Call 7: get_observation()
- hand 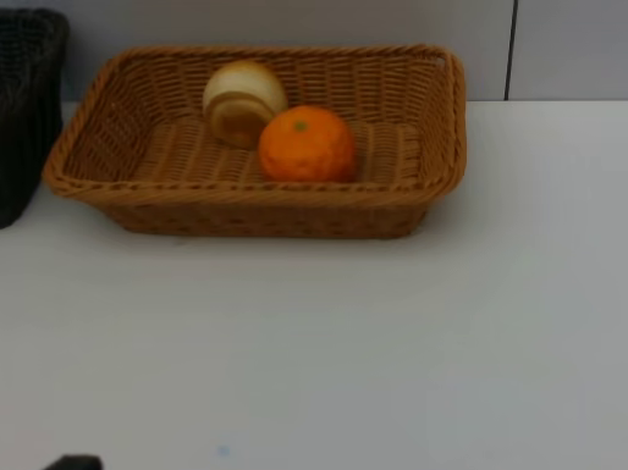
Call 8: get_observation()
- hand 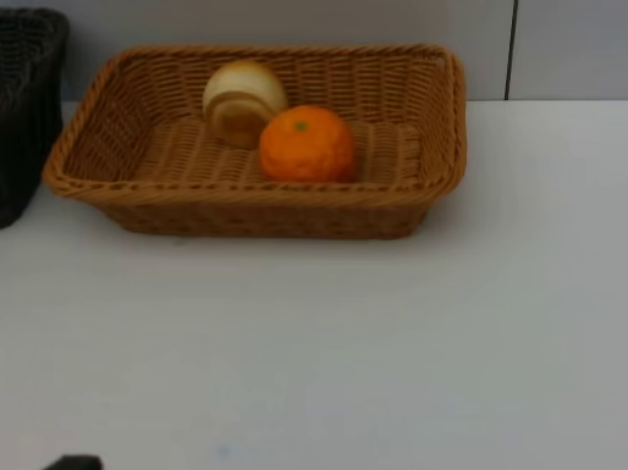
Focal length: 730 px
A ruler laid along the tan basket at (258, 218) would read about 29.1cm.
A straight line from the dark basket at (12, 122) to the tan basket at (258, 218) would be 18.7cm long.
